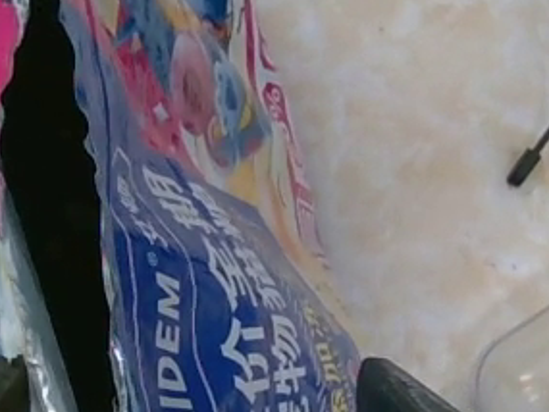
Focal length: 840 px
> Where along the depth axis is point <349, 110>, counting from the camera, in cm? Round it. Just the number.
48
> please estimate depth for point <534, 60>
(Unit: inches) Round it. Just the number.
20
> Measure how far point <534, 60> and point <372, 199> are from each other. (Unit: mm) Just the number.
129
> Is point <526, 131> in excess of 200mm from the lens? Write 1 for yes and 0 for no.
1
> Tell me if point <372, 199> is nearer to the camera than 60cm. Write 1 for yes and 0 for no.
1
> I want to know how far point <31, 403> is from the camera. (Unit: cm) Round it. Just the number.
14
